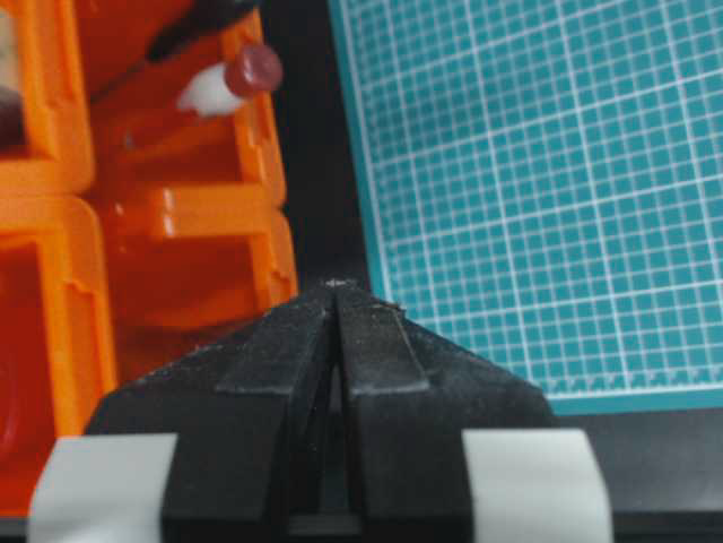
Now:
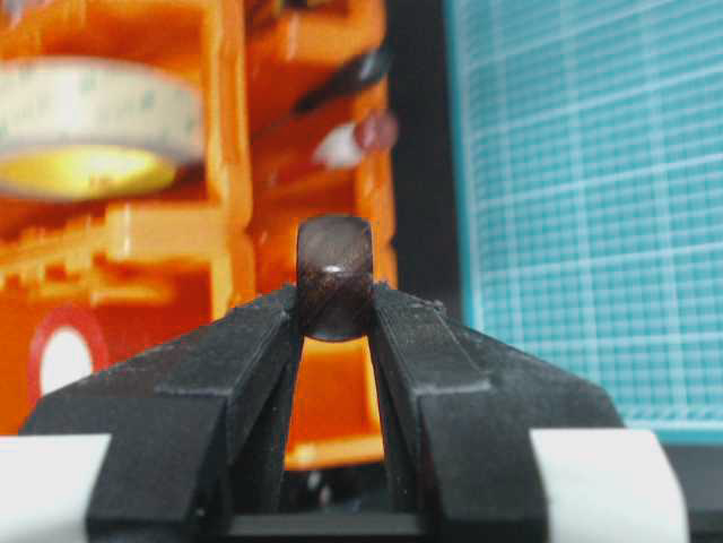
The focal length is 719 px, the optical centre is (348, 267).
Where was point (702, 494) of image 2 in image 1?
[648, 470]
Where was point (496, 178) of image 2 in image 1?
[396, 132]
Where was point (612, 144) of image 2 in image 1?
[526, 85]
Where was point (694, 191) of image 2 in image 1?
[620, 133]
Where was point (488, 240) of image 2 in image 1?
[391, 202]
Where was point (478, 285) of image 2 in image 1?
[383, 254]
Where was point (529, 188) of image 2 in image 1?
[435, 141]
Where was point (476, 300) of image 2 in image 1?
[383, 271]
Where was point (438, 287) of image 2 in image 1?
[343, 260]
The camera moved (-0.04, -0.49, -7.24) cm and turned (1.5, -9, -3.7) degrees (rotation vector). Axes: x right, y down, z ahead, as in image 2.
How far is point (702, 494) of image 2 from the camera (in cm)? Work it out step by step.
In image 1: (648, 470)
Lens distortion: small
Corrected for the turn = (648, 470) rotated by (-1.5, 9, 3.7) degrees = (778, 533)
Disparity in x = 778 - 702 = 76 px
Pixels from centre = 778 - 348 = 430 px
Depth = (focal length × move right - pixels from centre × move ahead) / disparity = (719 × (-0.04) - 430 × (-7.24)) / 76 = (-28.76 - (-3113.2)) / 76 = 3084.44 / 76 = 40.6 cm
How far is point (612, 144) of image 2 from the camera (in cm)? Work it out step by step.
In image 1: (526, 85)
Lens distortion: small
Corrected for the turn = (526, 85) rotated by (-1.5, 9, 3.7) degrees = (662, 112)
Disparity in x = 662 - 612 = 50 px
Pixels from centre = 662 - 348 = 314 px
Depth = (focal length × move right - pixels from centre × move ahead) / disparity = (719 × (-0.04) - 314 × (-7.24)) / 50 = (-28.76 - (-2273.36)) / 50 = 2244.6 / 50 = 44.9 cm
